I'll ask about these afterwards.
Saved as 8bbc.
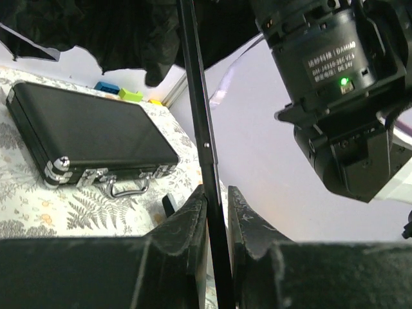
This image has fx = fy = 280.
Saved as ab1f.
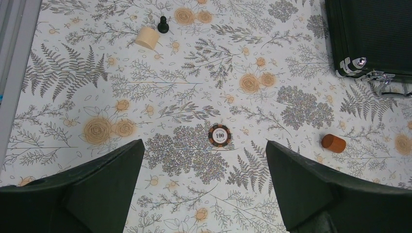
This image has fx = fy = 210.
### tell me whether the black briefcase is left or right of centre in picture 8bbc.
Left.

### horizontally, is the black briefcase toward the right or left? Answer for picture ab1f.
Right.

